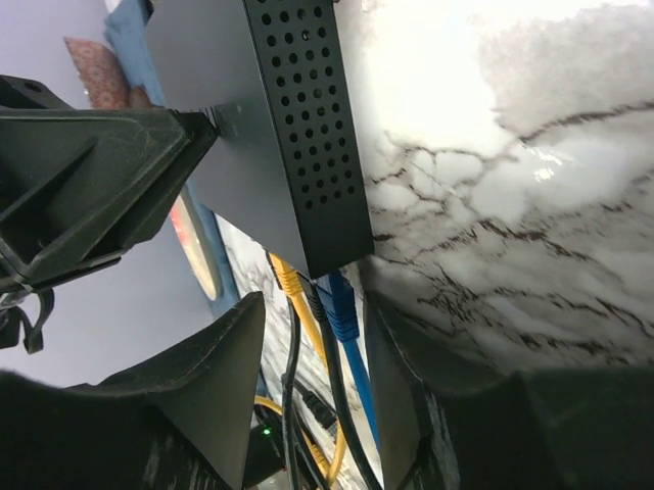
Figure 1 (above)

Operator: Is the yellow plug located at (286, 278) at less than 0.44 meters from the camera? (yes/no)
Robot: Yes.
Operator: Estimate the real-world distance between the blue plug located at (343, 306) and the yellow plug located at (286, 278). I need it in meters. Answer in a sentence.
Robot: The blue plug located at (343, 306) and the yellow plug located at (286, 278) are 0.048 meters apart.
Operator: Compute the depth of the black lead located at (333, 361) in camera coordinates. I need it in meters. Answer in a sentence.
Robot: From the viewpoint of this photo, the black lead located at (333, 361) is 0.175 meters away.
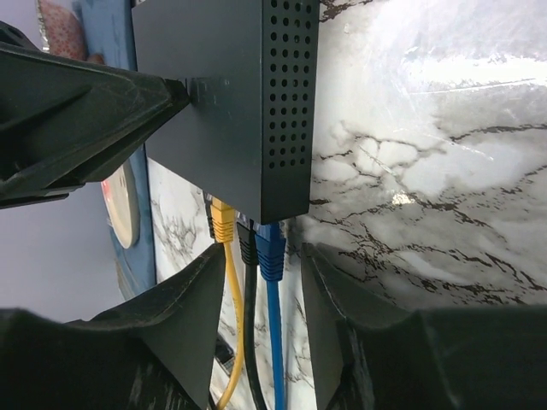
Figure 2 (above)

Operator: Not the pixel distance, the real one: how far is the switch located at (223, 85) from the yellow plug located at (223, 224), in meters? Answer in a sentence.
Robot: Taking depth into account, the switch located at (223, 85) and the yellow plug located at (223, 224) are 0.078 meters apart.
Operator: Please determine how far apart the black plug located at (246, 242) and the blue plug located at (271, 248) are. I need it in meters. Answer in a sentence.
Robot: A straight line from the black plug located at (246, 242) to the blue plug located at (271, 248) would be 0.020 meters long.
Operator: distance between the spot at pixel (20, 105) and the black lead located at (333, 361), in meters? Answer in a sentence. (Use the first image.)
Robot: The black lead located at (333, 361) lies at a distance from the spot at pixel (20, 105) of about 0.188 meters.
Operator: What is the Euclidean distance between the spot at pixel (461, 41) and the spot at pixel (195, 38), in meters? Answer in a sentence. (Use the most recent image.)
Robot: The spot at pixel (195, 38) lies at a distance from the spot at pixel (461, 41) of about 0.112 meters.
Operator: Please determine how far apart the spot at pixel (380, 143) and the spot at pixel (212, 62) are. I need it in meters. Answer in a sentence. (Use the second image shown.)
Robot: A straight line from the spot at pixel (380, 143) to the spot at pixel (212, 62) would be 0.079 meters long.
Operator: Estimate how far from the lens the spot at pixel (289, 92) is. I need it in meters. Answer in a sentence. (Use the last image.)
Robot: The estimated depth of the spot at pixel (289, 92) from the camera is 0.122 meters.
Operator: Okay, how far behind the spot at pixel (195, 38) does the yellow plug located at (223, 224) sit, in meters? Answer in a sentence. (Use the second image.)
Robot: The depth offset of the yellow plug located at (223, 224) relative to the spot at pixel (195, 38) is 0.037 meters.
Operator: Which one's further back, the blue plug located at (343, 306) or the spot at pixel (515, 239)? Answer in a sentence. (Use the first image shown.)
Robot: Ranking the blue plug located at (343, 306) and the spot at pixel (515, 239) by depth, the farther comes out as the blue plug located at (343, 306).
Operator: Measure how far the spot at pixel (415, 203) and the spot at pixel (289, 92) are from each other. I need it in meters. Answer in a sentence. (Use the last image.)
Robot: Taking depth into account, the spot at pixel (415, 203) and the spot at pixel (289, 92) are 0.059 meters apart.
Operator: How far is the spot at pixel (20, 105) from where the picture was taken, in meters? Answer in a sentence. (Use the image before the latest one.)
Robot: The spot at pixel (20, 105) sits 0.186 meters from the camera.
